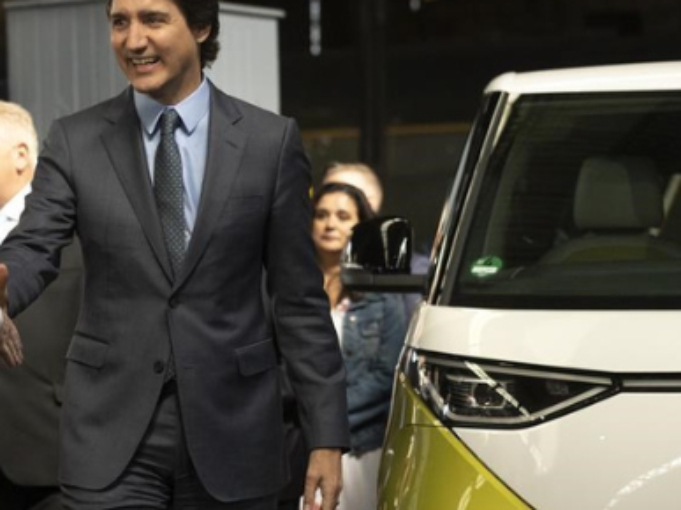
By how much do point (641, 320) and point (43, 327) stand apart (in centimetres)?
233

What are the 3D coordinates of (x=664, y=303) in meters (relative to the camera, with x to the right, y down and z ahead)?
(0.69, 0.10, 4.41)

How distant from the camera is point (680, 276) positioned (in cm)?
465

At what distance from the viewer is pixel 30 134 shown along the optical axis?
6.55 meters

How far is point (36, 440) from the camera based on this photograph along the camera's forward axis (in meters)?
6.08

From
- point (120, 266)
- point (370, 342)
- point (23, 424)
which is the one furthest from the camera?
point (370, 342)

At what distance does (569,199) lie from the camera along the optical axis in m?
5.35

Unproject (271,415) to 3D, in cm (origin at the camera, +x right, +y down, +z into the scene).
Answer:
(-14, 34, 441)

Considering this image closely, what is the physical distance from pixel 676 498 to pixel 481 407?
0.45 meters

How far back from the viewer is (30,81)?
348 inches

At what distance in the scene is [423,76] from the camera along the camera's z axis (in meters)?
20.5

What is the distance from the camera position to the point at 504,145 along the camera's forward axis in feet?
16.8

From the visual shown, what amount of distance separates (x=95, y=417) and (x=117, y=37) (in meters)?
0.79

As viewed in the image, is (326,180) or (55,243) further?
(326,180)

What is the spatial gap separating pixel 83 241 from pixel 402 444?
796 millimetres

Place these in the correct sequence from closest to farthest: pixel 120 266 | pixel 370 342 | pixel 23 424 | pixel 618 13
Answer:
pixel 120 266
pixel 23 424
pixel 370 342
pixel 618 13

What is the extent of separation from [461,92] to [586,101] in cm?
1508

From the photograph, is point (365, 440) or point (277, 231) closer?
point (277, 231)

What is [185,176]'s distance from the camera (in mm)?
4366

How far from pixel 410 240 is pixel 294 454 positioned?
934 millimetres

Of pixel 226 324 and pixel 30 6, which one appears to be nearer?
pixel 226 324

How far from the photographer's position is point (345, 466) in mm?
7571

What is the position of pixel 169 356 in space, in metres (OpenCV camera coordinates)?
(-0.35, 0.20, 4.24)
